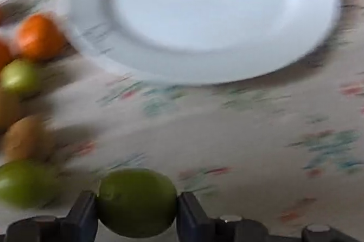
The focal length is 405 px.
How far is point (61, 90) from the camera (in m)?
0.261
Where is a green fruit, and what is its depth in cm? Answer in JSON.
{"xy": [138, 202], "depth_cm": 13.5}
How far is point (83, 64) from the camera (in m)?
0.272
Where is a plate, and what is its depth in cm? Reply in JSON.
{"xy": [223, 2], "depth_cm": 28.4}
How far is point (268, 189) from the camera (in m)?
0.195
